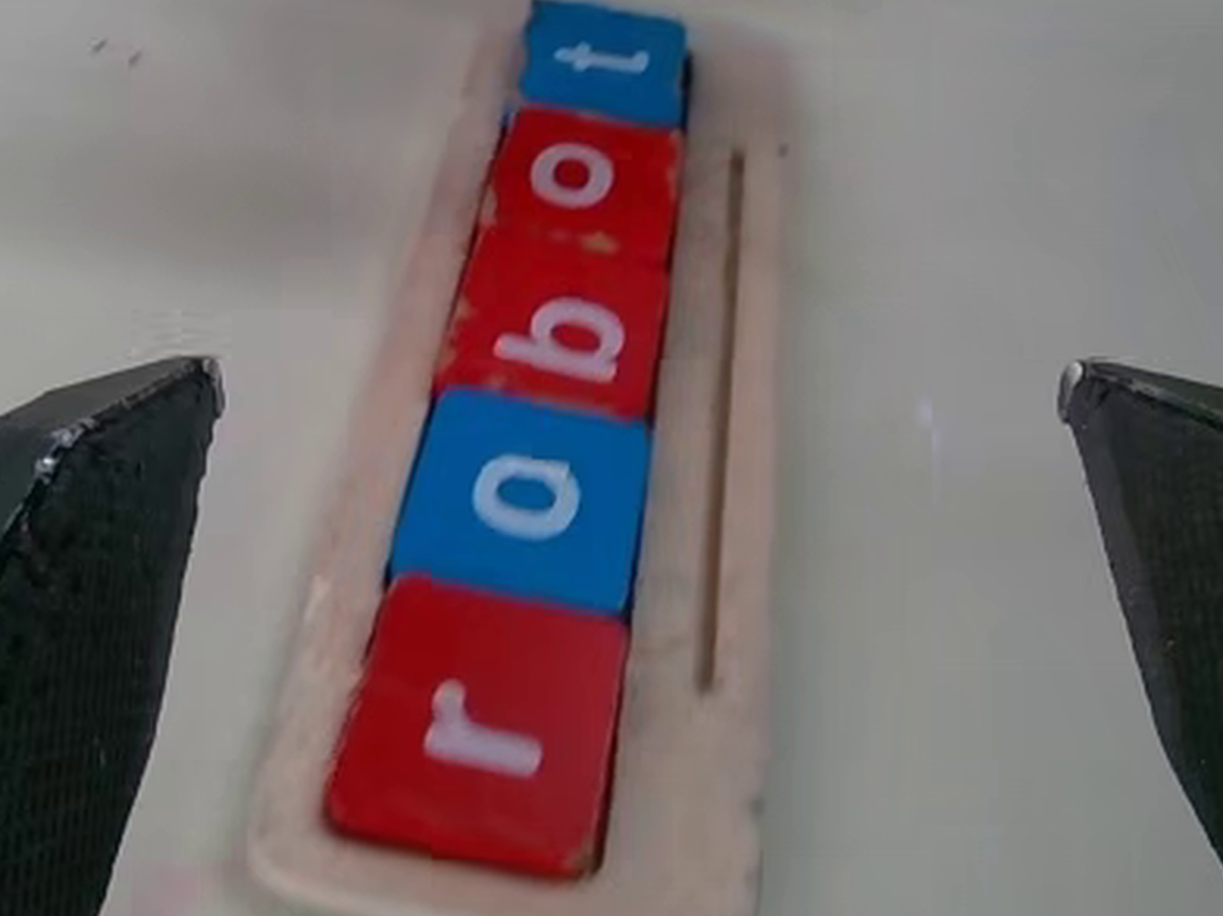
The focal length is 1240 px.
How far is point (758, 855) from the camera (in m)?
0.145
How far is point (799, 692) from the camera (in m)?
0.161
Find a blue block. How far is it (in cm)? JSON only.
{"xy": [527, 489], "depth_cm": 16.8}
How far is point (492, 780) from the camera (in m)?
0.143
